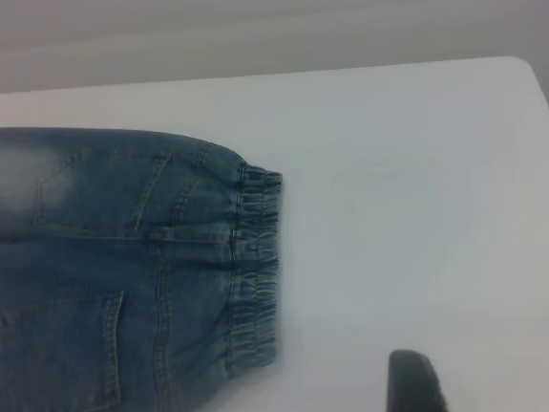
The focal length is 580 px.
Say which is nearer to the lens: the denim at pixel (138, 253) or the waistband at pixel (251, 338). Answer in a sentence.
When the denim at pixel (138, 253) and the waistband at pixel (251, 338) are compared by distance to the camera, the closer is the waistband.

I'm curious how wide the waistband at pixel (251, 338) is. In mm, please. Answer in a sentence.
The breadth of the waistband at pixel (251, 338) is about 41 mm.

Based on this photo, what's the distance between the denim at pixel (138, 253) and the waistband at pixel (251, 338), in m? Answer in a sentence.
The straight-line distance between the denim at pixel (138, 253) and the waistband at pixel (251, 338) is 0.147 m.

